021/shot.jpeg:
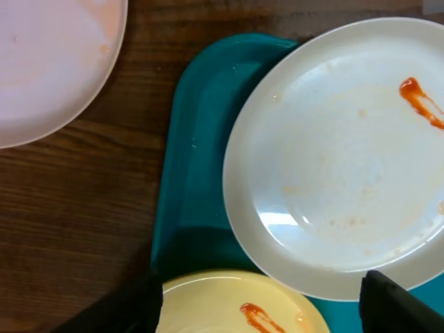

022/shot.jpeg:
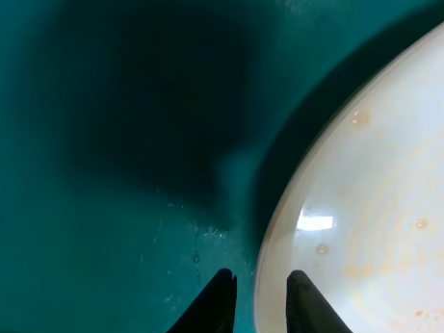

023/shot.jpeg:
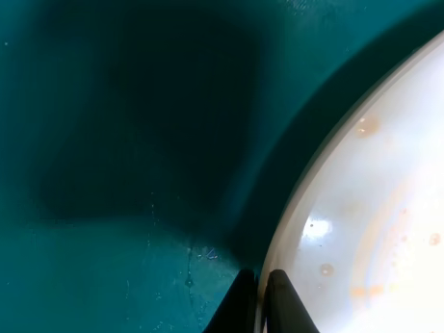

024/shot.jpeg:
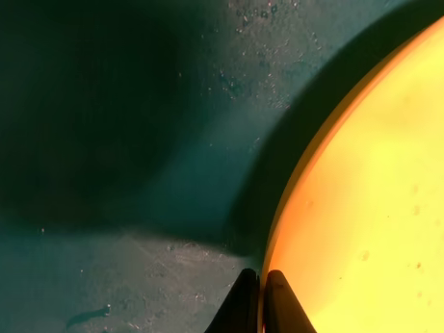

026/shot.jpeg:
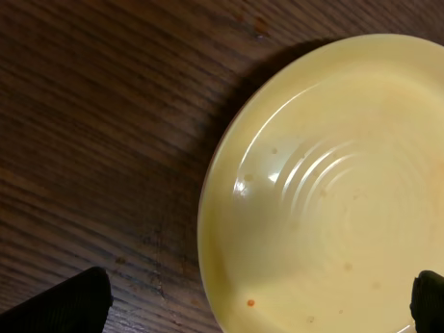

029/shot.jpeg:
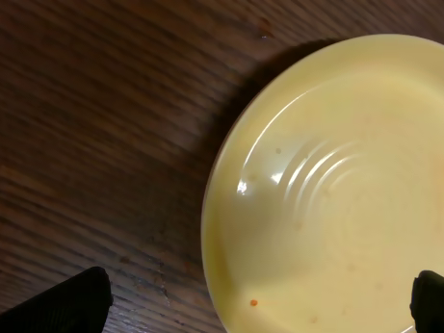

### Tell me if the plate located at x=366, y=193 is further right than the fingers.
Yes.

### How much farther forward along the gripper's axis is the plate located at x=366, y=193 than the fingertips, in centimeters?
Roughly 8.1 cm.

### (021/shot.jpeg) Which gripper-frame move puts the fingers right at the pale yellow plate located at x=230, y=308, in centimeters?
Left 2.3 cm, down 12.5 cm, forward 9.8 cm.

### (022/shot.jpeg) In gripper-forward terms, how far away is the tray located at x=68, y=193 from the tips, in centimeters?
Roughly 1.2 cm.

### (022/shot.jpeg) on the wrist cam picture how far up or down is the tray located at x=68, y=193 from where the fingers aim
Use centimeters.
Up 2.5 cm.

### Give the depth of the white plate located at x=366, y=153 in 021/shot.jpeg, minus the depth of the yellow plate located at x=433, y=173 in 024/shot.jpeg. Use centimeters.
11.2 cm.

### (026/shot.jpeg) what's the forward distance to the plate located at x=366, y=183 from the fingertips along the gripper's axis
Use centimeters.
Roughly 8.3 cm.

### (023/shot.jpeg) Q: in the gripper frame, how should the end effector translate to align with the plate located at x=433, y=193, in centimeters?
Right 5.8 cm, up 2.1 cm.

